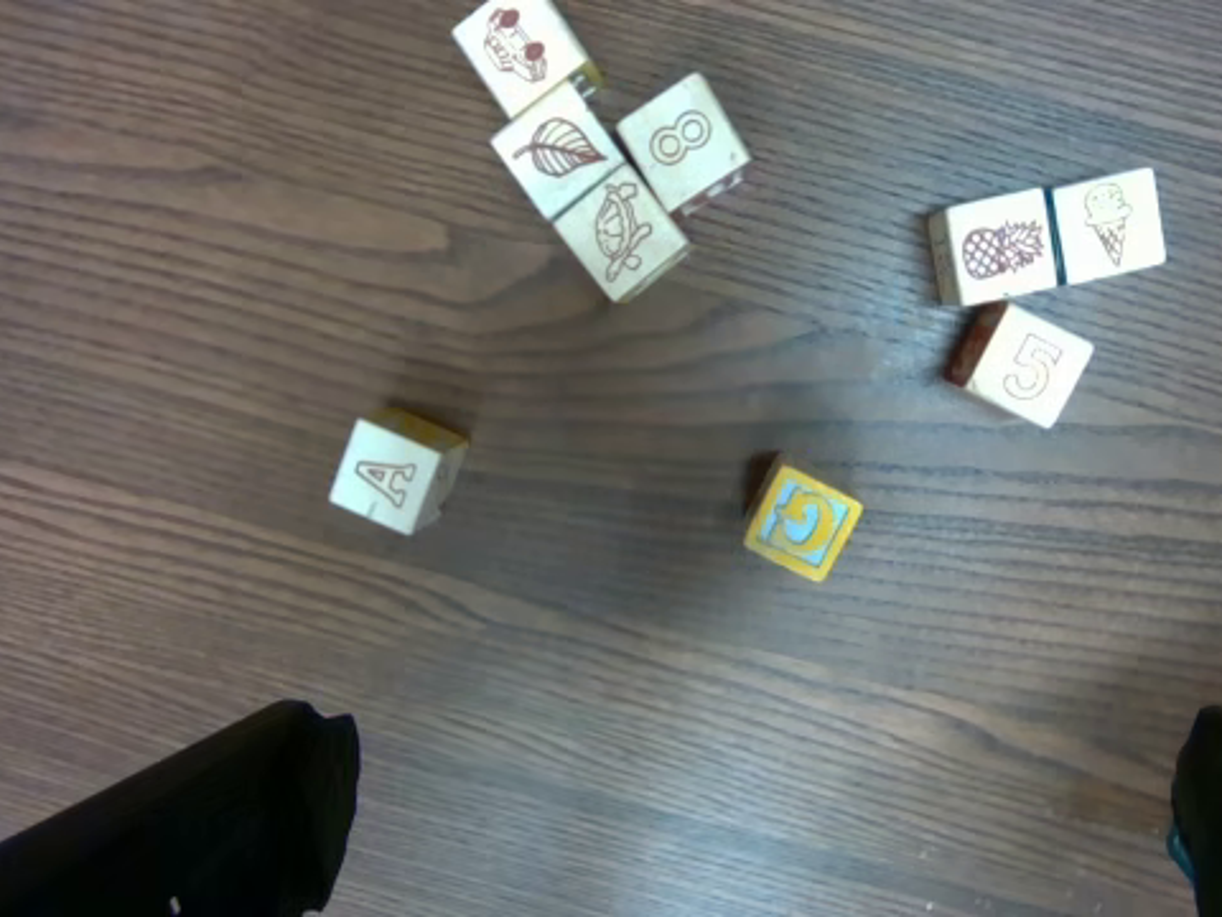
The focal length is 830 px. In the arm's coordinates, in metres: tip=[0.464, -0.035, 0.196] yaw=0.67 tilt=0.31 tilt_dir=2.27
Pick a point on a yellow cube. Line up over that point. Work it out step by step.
Yellow cube: pixel (808, 513)
Spot straight below the gripper: (736, 472)
Gap right in the image ≈ 0.023 m
Gap up in the image ≈ -0.008 m
Image right, in the arm's axes = (cos(yaw), sin(yaw)) = (cos(0.67), sin(0.67)) = (0.784, 0.621)
Image up, in the arm's axes = (-sin(yaw), cos(yaw)) = (-0.621, 0.784)
Move = gap right × image right + gap up × image up = 0.023 × (0.784, 0.621) + (-0.008) × (-0.621, 0.784) = (0.023, 0.008) m
Target = tip + move = (0.464, -0.035) + (0.023, 0.008) = (0.487, -0.027) m
Distance to move = √(0.023² + 0.008²) = 0.024 m
Already lined up (within 0.02 m)? 0.024 ≥ 0.02, so no
